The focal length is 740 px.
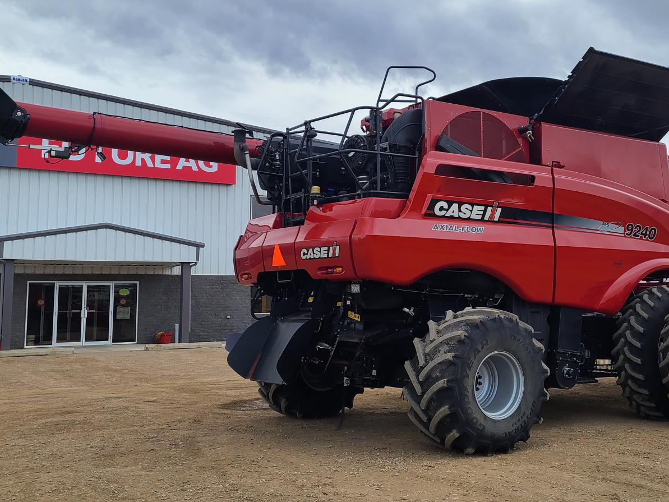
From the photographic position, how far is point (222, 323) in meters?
26.5

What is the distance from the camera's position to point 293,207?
788 cm

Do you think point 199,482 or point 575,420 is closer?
point 199,482

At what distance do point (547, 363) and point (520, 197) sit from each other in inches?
70.7

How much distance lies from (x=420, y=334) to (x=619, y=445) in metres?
2.04

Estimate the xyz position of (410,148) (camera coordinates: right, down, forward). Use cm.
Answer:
(74, -100, 712)

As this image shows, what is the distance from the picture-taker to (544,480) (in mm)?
5373

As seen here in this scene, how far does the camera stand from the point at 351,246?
21.1ft

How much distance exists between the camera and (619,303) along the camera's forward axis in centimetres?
767

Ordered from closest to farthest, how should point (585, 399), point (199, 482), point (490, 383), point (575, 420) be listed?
point (199, 482)
point (490, 383)
point (575, 420)
point (585, 399)

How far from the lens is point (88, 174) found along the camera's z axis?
2435 cm

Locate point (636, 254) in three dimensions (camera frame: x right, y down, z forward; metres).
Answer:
(3.31, 0.05, 7.87)

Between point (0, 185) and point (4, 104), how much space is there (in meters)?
17.9

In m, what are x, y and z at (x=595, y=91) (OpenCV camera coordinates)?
(2.79, -1.70, 7.64)

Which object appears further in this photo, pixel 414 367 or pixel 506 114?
pixel 506 114

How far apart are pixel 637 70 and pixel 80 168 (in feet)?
65.0

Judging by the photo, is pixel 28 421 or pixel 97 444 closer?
pixel 97 444

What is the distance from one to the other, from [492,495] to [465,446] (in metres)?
1.18

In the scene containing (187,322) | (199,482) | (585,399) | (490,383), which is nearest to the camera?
(199,482)

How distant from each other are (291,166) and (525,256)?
259cm

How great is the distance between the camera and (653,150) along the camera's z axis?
845cm

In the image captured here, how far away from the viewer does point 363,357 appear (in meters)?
6.92

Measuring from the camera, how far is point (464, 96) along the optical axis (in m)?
7.50
